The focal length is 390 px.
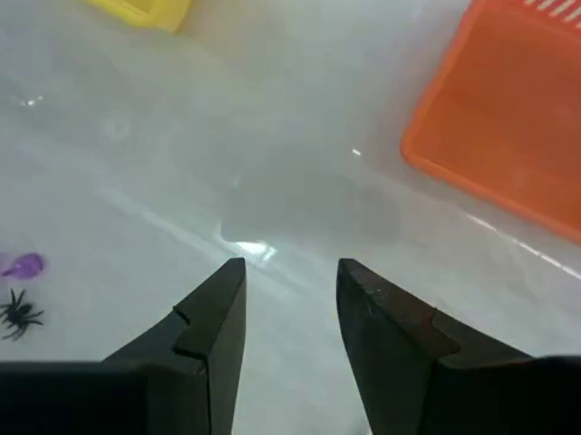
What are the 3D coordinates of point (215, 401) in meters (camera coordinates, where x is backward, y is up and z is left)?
(-0.064, -0.030, 0.012)

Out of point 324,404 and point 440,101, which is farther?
point 324,404

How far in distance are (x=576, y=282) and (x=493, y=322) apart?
51mm

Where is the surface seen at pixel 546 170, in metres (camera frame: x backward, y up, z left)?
(-0.221, 0.026, -0.137)

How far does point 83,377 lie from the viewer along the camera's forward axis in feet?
0.110

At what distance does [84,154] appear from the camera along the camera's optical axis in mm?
228

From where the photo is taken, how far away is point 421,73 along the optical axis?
0.220 metres

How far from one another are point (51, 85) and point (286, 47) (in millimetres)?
141

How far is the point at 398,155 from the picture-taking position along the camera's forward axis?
226 mm

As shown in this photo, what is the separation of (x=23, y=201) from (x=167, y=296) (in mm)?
107

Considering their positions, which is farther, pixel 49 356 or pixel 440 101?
pixel 49 356

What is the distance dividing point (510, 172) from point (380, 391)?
0.182 metres

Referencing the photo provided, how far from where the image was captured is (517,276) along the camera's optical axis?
0.233 metres

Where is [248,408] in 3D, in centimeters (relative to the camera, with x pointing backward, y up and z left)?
(-24.4, -11.9, 2.7)

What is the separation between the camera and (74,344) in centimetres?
24.1

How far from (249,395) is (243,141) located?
15.5 centimetres

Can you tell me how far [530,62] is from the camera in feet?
0.702

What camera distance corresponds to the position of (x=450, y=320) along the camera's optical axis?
0.075 metres

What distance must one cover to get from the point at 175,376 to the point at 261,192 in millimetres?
190

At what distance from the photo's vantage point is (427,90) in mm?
220
